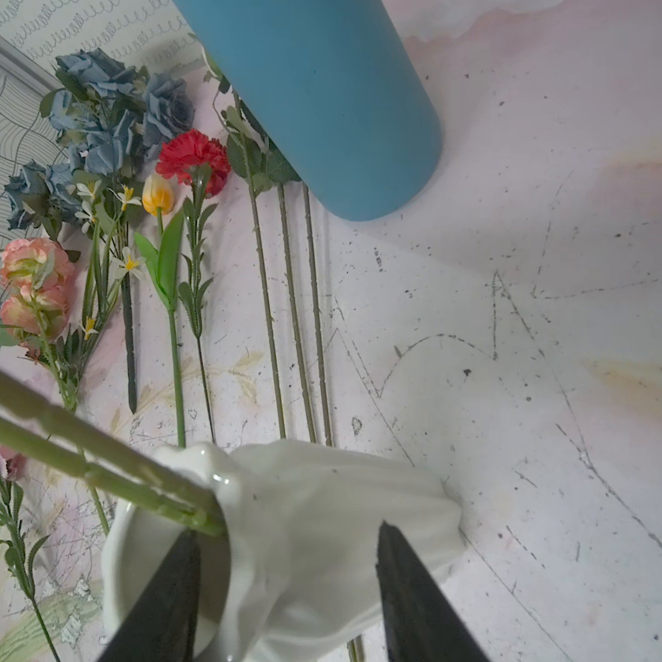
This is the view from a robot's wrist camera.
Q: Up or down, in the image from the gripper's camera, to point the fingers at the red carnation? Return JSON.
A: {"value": "up"}
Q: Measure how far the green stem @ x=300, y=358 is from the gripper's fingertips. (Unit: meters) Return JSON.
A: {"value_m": 0.215}
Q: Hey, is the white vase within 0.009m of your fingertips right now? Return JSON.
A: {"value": false}
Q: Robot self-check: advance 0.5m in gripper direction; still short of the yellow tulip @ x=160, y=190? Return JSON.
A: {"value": false}
